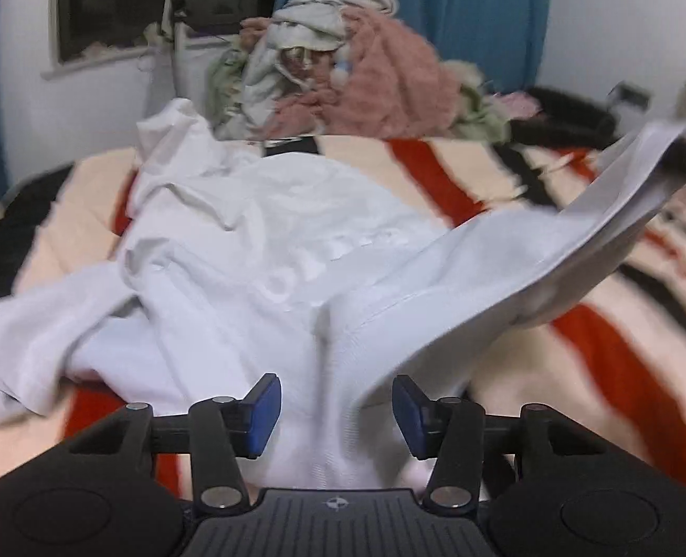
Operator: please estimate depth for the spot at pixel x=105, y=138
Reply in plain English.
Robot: Looks like 137.3 cm.
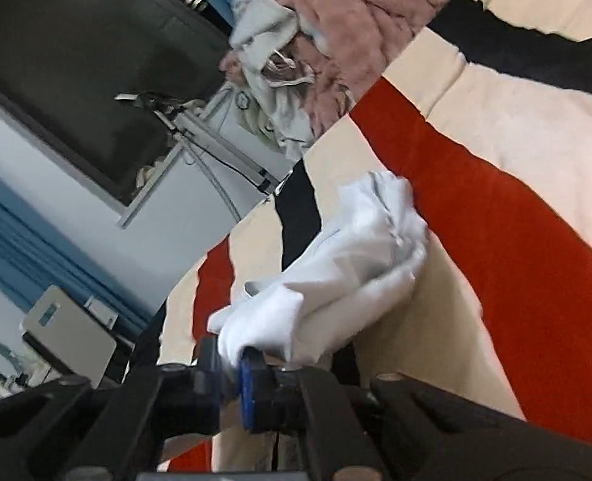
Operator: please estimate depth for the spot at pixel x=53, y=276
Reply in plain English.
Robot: Looks like 196.0 cm.
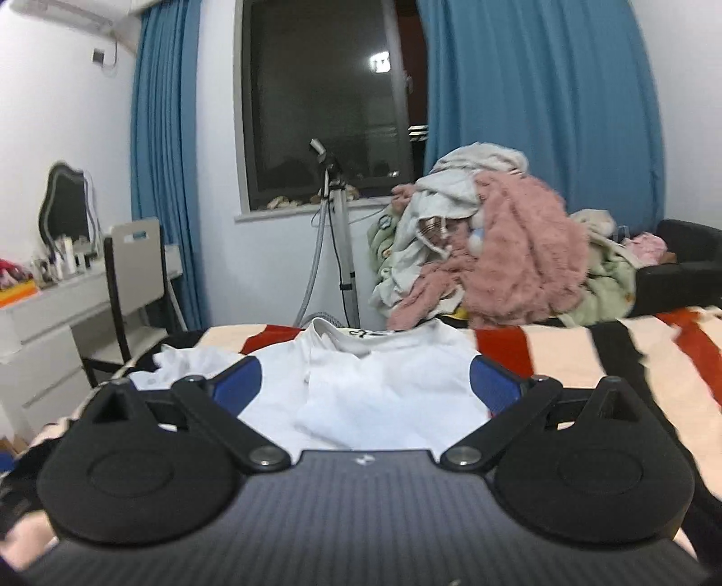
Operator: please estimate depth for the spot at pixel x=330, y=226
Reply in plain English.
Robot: Looks like 148.2 cm.
